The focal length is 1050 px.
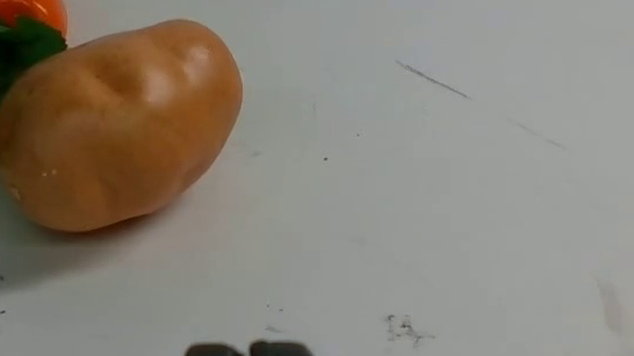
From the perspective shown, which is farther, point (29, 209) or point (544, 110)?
point (544, 110)

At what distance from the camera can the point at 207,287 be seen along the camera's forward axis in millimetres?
341

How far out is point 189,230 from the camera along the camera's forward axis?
1.189 ft

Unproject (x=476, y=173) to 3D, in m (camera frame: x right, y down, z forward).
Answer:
(0.059, -0.002, 0.401)

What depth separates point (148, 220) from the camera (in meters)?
0.365

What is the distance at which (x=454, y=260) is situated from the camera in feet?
1.180

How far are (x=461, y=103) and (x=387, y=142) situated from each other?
44 millimetres

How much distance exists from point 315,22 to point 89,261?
19.1 centimetres

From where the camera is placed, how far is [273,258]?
354mm

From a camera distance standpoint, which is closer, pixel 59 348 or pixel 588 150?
pixel 59 348

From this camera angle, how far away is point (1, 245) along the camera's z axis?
0.350 meters

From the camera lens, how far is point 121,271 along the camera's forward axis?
1.126 ft

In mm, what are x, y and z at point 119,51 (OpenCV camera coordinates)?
(-63, -41, 332)

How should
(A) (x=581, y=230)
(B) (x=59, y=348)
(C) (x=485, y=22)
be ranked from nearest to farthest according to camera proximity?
(B) (x=59, y=348), (A) (x=581, y=230), (C) (x=485, y=22)

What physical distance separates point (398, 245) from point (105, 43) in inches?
4.75

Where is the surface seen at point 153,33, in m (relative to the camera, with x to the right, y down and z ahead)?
(-0.055, -0.049, 0.349)

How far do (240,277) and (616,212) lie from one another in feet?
0.454

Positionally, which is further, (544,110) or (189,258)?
(544,110)

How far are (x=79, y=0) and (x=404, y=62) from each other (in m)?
0.159

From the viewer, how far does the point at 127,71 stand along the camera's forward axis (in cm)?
32.6

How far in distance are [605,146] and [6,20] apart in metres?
0.238

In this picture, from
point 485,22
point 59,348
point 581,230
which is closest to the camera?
point 59,348

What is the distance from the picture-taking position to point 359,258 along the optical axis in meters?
0.357
